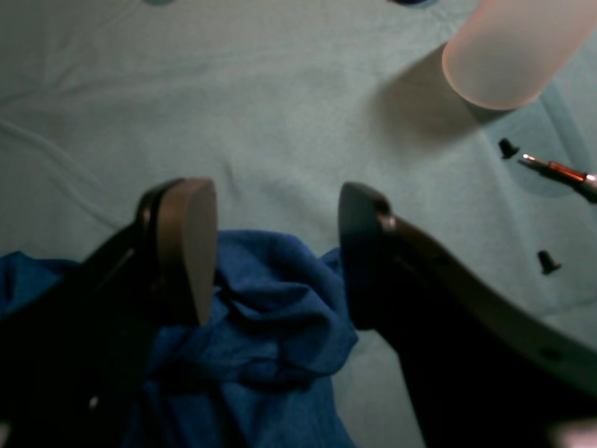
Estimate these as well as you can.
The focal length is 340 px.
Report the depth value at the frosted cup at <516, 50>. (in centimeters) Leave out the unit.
23.2

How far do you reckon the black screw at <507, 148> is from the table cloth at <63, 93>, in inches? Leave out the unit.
13.4

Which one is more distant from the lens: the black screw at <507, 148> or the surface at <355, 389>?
black screw at <507, 148>

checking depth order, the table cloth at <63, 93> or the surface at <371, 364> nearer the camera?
surface at <371, 364>

